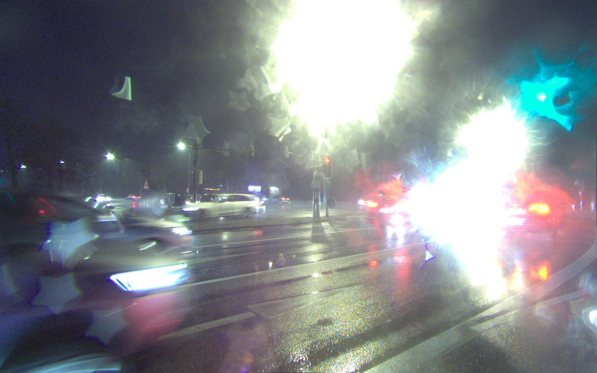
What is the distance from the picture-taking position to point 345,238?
930 centimetres

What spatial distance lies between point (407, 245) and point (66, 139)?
36.3m

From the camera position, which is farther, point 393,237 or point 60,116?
point 60,116

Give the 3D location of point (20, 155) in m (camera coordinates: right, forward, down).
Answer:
(-23.72, 25.96, -2.74)

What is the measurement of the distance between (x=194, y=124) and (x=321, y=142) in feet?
44.5

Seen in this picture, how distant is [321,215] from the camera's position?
635 inches

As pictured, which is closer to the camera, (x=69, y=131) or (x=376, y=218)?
(x=376, y=218)

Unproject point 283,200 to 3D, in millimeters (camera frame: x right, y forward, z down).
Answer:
(-2629, 47407, 1736)

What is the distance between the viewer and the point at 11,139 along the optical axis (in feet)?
80.6

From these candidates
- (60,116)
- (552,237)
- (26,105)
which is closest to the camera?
(552,237)

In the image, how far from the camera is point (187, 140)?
25954 millimetres

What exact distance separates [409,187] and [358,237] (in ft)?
10.7

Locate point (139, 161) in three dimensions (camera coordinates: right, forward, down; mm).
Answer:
(-41310, 78165, -6690)

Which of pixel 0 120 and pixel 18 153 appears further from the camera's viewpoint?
pixel 18 153

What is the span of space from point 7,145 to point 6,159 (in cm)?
105

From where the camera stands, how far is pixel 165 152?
234ft

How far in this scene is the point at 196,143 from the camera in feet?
86.3

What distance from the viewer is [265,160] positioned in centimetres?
5492

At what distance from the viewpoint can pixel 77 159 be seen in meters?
32.0

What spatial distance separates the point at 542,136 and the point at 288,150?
32.3 meters

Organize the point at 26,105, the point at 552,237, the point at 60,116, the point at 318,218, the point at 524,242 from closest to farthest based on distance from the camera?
the point at 524,242
the point at 552,237
the point at 318,218
the point at 26,105
the point at 60,116

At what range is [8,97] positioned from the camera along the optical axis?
24357 millimetres

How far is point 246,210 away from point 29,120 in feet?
68.4
